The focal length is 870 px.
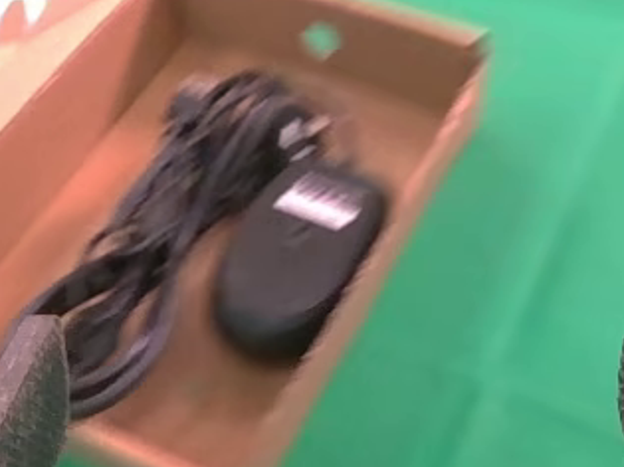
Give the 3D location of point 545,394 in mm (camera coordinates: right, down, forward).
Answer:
(94, 66, 347)

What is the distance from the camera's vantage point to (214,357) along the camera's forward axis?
363mm

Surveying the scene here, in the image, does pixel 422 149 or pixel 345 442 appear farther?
pixel 422 149

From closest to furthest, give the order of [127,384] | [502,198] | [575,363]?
[127,384] < [575,363] < [502,198]

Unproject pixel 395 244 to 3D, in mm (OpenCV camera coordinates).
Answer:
(36, 5, 377)

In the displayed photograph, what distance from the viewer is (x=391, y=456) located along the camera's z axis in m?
0.34

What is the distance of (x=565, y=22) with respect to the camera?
0.48m

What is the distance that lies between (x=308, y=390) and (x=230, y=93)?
0.15 metres

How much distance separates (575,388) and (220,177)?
17.5 cm

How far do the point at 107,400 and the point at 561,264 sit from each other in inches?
8.13

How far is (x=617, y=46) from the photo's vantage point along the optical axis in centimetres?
46.3

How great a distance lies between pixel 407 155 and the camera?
431 millimetres

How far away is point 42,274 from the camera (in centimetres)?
40.2

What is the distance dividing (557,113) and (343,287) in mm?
166

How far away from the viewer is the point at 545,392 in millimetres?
347

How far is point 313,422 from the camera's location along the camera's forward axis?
1.150 feet

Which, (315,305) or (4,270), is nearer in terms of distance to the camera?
(315,305)

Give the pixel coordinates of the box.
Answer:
(426, 147)
